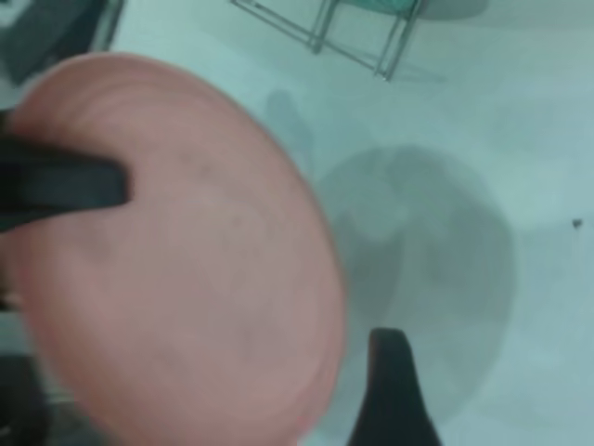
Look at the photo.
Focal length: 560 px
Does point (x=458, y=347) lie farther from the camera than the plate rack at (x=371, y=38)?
no
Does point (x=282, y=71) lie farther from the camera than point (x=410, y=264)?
yes
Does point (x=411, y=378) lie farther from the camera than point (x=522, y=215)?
no
